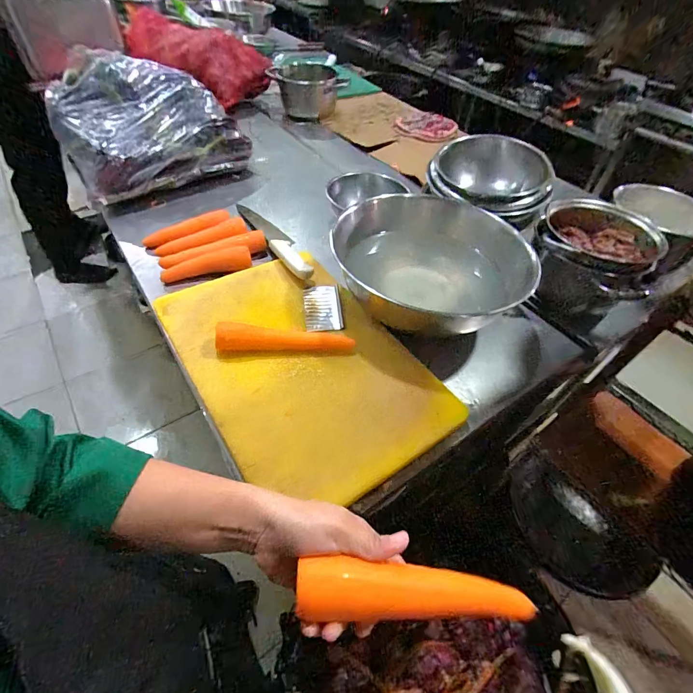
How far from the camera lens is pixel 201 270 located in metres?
0.725

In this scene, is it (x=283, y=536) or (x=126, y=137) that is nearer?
(x=283, y=536)

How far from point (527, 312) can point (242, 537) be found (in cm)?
62.6

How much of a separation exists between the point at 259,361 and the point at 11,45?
61.41 inches

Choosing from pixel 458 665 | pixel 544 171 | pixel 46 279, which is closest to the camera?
pixel 458 665

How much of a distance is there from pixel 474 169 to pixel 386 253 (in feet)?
1.044

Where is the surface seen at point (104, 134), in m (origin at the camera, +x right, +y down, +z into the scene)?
(-0.544, -0.476, 0.838)

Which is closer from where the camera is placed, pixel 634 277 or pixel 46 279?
pixel 634 277

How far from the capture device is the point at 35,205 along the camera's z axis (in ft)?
6.741

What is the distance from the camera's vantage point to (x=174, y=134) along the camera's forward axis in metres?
0.856

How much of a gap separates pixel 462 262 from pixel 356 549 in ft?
1.796

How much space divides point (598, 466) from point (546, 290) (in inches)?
33.57

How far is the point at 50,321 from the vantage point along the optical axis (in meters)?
1.841

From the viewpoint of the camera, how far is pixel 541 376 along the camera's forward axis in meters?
0.618

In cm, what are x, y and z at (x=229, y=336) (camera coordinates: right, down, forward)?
(-17.2, -1.5, 54.9)

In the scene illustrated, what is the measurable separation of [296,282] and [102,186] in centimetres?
53.0

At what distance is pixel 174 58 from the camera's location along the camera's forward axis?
138.1cm

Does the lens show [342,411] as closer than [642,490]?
Yes

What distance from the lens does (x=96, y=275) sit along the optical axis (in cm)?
192.4

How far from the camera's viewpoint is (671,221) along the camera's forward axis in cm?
88.2

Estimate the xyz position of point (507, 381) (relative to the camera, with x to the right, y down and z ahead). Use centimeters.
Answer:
(26.3, 5.6, 60.7)

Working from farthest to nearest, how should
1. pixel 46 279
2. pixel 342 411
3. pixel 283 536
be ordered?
pixel 46 279
pixel 342 411
pixel 283 536

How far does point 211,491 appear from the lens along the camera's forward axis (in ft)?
1.027
